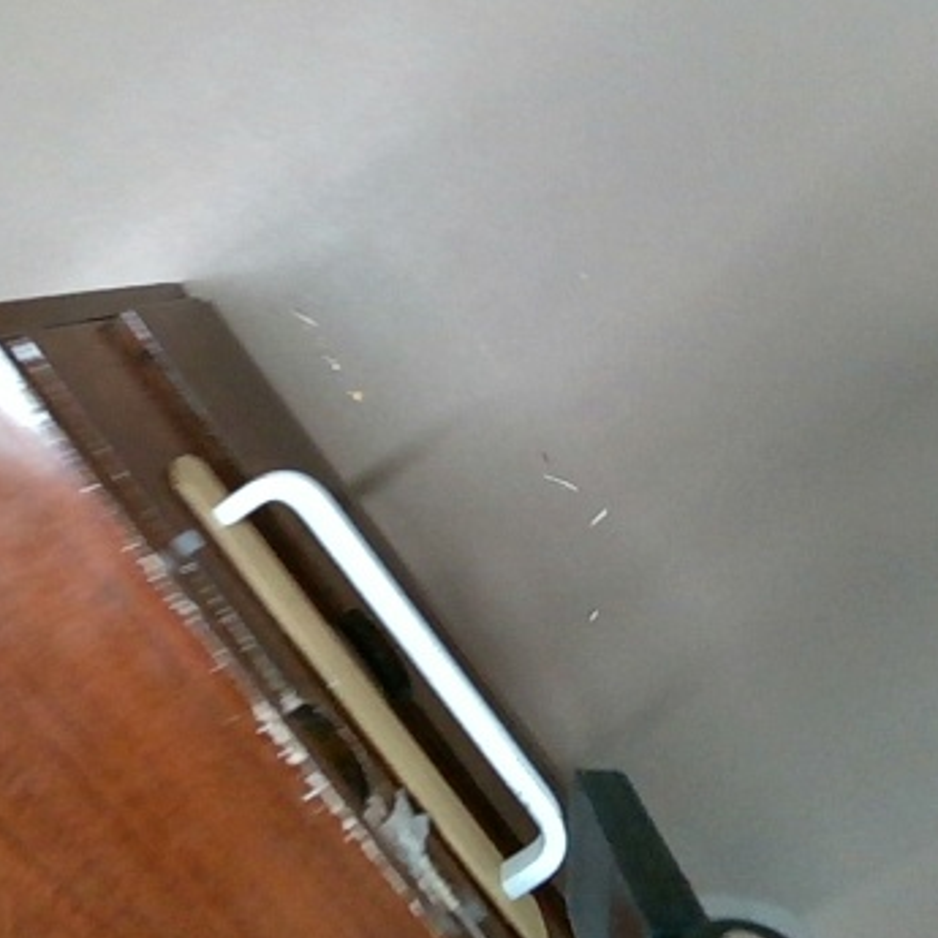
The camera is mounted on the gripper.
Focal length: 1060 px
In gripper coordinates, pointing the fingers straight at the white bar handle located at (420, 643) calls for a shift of 3.9 cm right and 3.3 cm down.
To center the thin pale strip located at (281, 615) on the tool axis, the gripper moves 0.5 cm left and 2.4 cm down.
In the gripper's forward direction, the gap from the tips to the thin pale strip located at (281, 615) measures 17.4 cm.
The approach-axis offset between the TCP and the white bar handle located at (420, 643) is 17.5 cm.
